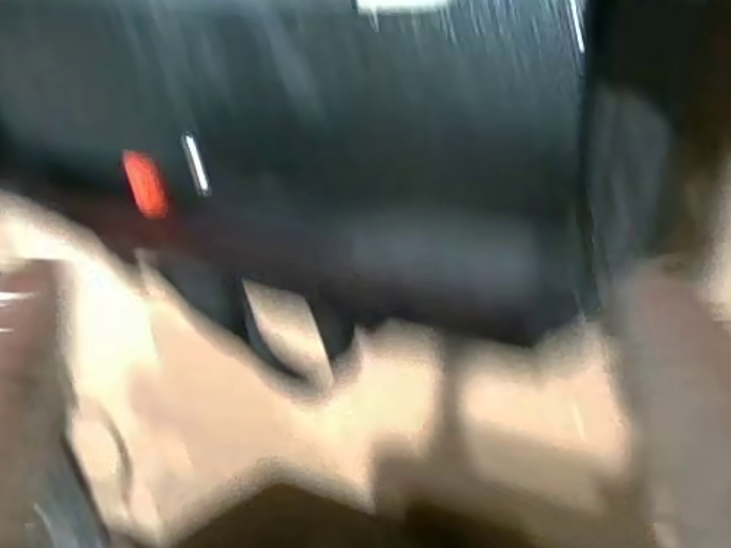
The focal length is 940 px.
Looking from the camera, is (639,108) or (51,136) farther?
(51,136)

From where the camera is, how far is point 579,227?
10.46 inches

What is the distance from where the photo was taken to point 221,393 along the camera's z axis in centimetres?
62.0

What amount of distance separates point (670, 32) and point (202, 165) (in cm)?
15.8

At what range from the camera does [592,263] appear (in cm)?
27.1

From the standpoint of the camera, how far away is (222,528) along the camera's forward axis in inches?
26.88

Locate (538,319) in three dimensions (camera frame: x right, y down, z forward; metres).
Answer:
(0.049, 0.014, 0.281)

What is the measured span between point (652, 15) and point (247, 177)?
13.9 cm

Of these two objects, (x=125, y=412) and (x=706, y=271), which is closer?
(x=706, y=271)

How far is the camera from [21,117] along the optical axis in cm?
35.8

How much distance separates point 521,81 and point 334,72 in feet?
0.190

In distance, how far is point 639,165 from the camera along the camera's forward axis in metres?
0.250

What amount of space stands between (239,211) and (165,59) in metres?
0.056

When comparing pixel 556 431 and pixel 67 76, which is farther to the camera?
pixel 556 431

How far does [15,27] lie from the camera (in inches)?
13.38

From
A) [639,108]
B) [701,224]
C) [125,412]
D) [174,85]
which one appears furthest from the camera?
[125,412]

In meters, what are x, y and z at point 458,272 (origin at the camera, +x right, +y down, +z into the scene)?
(0.027, 0.000, 0.290)

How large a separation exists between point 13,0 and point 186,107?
0.079 metres

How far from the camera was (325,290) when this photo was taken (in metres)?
0.321

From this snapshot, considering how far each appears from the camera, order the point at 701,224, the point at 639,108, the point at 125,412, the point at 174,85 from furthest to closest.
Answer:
the point at 125,412 → the point at 701,224 → the point at 174,85 → the point at 639,108

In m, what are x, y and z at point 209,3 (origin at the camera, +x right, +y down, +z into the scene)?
(-0.049, -0.083, 0.295)

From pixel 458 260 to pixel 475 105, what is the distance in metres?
0.047

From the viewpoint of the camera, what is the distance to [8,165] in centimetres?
37.3
